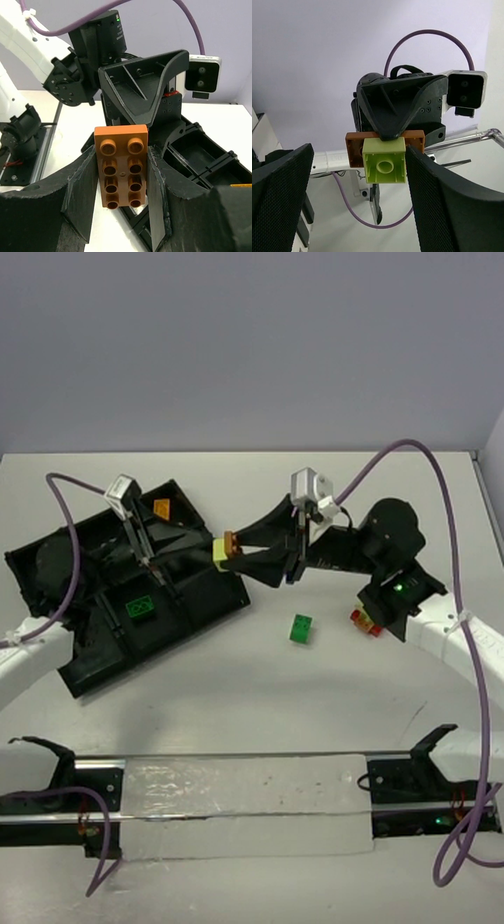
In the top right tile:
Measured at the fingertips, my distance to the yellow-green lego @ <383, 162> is 3 cm.
